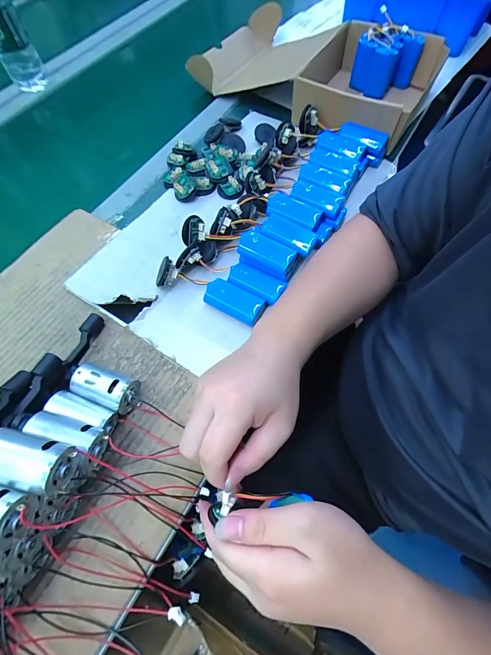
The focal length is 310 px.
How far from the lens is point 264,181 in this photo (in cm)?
43.6

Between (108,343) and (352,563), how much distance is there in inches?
11.96

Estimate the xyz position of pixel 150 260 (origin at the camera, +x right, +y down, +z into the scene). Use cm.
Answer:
(-12.4, -8.7, 40.4)

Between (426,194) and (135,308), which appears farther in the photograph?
(135,308)

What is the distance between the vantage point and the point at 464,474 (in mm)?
257

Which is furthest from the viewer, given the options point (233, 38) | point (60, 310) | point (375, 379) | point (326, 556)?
point (233, 38)

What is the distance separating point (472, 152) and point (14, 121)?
0.725 meters

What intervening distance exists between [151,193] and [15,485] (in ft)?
1.307

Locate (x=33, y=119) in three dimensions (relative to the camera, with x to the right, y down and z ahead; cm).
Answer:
(-41.3, -40.4, 60.5)

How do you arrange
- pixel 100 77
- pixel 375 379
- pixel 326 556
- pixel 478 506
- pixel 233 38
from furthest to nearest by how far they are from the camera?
pixel 100 77 > pixel 233 38 > pixel 375 379 > pixel 478 506 > pixel 326 556

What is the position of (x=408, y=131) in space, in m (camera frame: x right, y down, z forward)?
(0.265, -0.319, 0.506)

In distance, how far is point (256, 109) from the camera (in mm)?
542

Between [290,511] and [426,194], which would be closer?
[290,511]

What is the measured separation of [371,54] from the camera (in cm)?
51.0

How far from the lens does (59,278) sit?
1.298 ft

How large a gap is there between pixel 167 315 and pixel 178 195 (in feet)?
0.634

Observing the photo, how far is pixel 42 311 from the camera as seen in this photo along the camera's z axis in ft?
1.234

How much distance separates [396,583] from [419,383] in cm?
16.4

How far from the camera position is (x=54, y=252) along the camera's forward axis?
1.343ft

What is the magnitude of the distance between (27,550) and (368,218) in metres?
0.429

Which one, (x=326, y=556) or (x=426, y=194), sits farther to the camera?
(x=426, y=194)

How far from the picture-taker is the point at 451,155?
9.91 inches

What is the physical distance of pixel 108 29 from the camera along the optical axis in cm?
70.2
